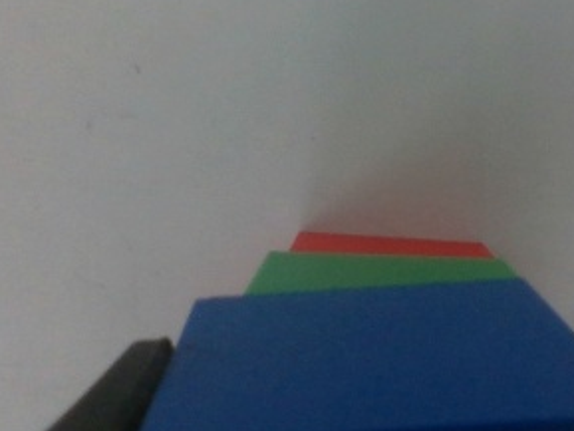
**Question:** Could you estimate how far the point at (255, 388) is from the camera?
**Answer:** It's about 111 millimetres away.

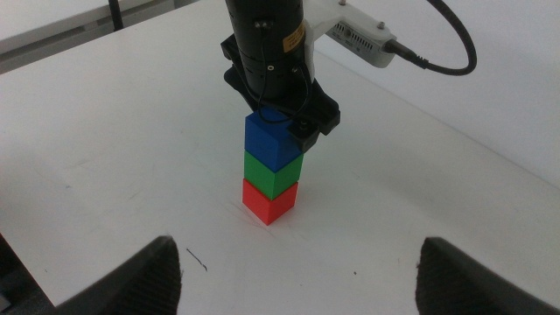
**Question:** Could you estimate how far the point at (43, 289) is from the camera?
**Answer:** It's about 423 millimetres away.

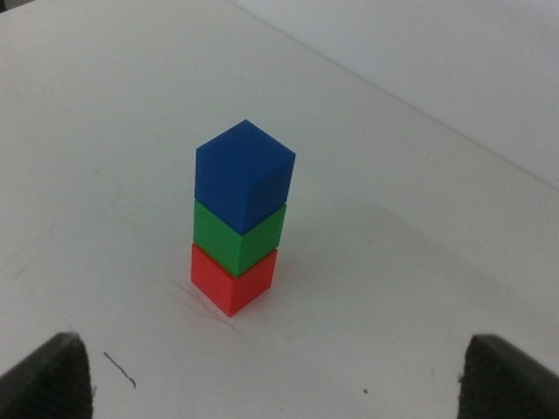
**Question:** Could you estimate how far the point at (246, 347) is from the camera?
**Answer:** It's about 485 millimetres away.

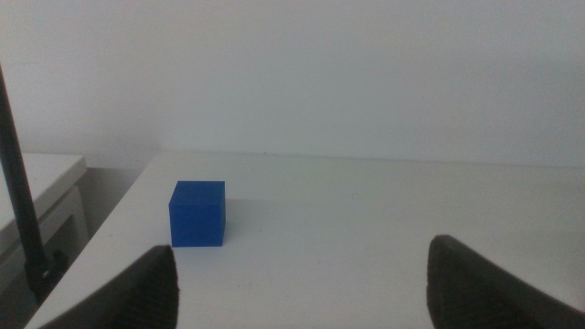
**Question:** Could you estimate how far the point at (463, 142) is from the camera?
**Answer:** It's about 638 millimetres away.

